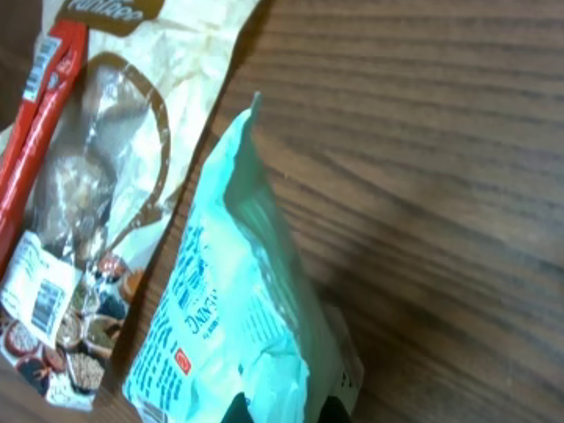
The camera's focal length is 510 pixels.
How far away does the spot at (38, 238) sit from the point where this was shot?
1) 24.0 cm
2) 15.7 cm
1
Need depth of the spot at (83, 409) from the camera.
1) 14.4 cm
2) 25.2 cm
2
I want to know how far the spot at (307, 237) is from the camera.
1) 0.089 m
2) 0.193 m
2
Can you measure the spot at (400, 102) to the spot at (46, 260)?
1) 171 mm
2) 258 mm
1
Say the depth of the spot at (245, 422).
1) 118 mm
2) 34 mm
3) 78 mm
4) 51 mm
3
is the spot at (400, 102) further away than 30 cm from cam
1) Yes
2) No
2
